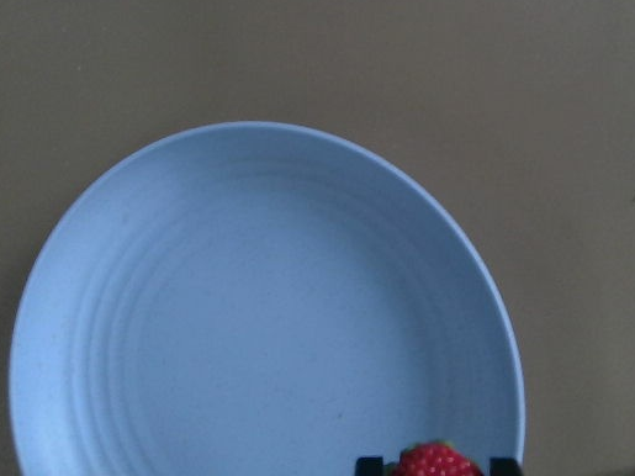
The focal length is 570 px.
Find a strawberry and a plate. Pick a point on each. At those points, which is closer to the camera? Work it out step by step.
Strawberry: at (433, 458), depth: about 13.1 cm
Plate: at (255, 302), depth: about 26.0 cm
Comparison: 13.1 < 26.0
Closer: strawberry
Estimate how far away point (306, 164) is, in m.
0.24
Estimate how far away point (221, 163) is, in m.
0.25
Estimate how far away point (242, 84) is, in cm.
27.4
